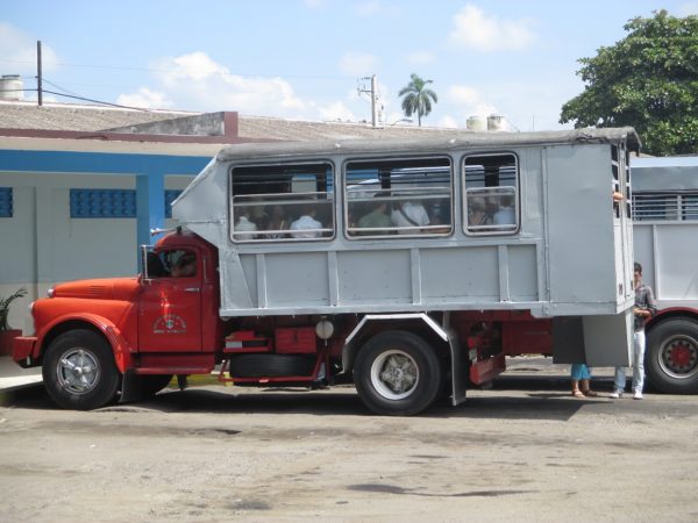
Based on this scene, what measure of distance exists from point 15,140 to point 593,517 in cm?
1256

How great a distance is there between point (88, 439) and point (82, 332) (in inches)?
101

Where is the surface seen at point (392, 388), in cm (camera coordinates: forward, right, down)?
(1323, 51, 150)

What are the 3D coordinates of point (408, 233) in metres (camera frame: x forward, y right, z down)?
(12.97, 0.69, -0.33)

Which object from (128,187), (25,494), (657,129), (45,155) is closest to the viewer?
(25,494)

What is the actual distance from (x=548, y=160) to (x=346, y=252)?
8.35ft

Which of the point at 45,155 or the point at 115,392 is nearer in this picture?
the point at 115,392

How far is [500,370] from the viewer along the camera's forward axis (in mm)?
14375

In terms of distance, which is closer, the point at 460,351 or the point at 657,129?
the point at 460,351

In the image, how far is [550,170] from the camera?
12.6 meters

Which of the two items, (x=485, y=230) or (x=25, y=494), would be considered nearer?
(x=25, y=494)

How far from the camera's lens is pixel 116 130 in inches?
922

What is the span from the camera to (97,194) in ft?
73.1

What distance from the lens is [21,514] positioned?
823 centimetres

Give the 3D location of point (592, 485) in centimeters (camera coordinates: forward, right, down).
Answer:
(895, 194, 178)

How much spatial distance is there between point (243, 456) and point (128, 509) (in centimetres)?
224

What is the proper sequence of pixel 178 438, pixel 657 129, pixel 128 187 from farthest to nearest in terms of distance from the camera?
1. pixel 657 129
2. pixel 128 187
3. pixel 178 438

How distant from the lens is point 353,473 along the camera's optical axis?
9.59 m

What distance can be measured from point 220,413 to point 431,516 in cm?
618

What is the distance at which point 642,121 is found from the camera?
30578 mm

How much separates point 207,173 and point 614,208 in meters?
4.79

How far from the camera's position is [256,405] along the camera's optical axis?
47.8 feet

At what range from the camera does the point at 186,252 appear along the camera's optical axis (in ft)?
45.4
